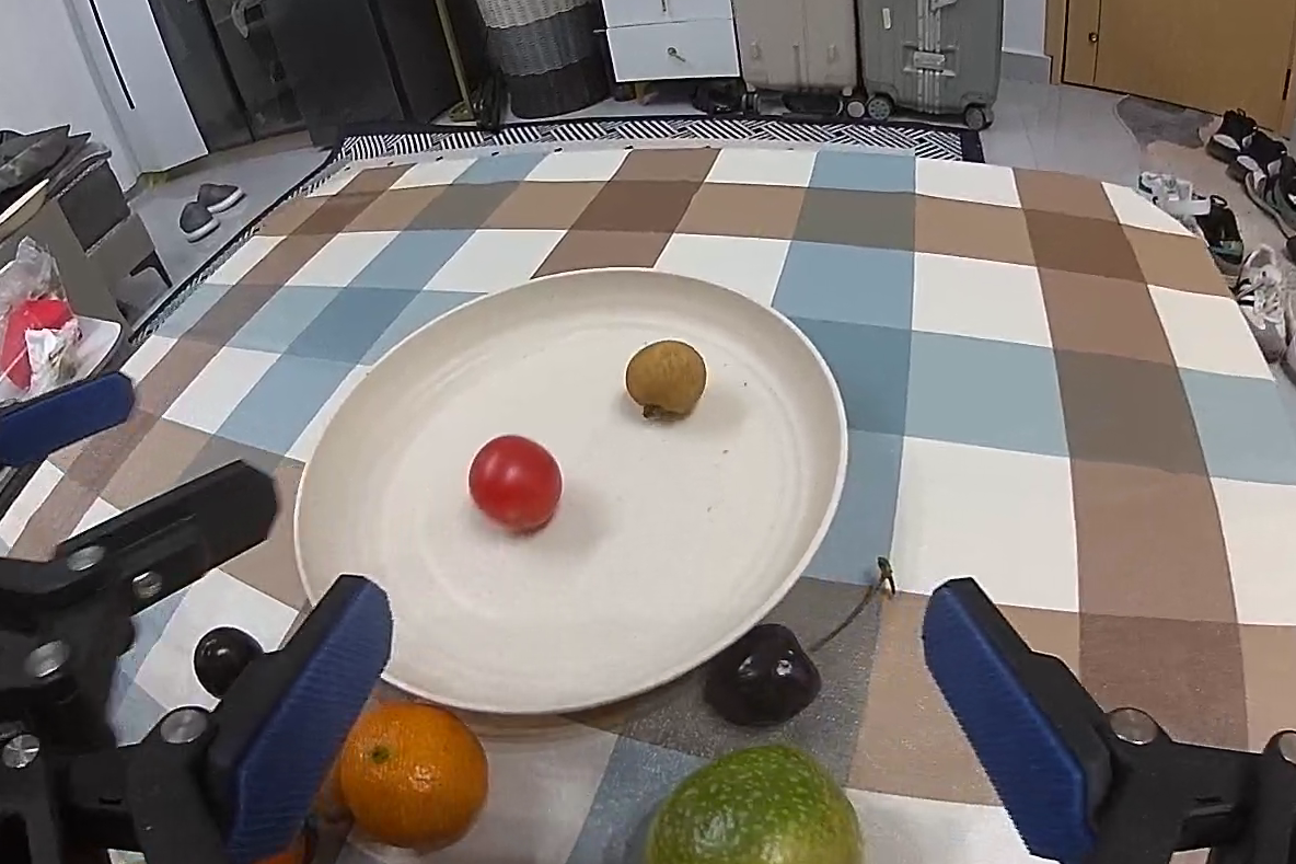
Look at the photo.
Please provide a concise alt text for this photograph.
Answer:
A robotic gripper is positioned over a checked tablecloth set with a pale plate and assorted fruit.
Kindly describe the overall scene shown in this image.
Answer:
The view shows a table covered with a checked cloth in brown, blue and white, on which a round plate holds two small round items, one red and one brown. Further produce lies near the plate, and black gripper parts with blue pads extend into the frame. Suitcases, a white drawer unit and several shoes are visible in the room beyond.
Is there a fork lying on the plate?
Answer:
No, there is not.
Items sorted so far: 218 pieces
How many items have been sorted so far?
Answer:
218 pieces
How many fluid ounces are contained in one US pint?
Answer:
One US pint contains 16 US fluid ounces.
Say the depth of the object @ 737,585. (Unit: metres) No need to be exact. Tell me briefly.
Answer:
Roughly 0.23 meters.
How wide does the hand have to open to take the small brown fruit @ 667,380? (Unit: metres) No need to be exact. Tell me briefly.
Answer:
Just about 0.03 meters.
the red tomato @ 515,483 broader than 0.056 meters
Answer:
no
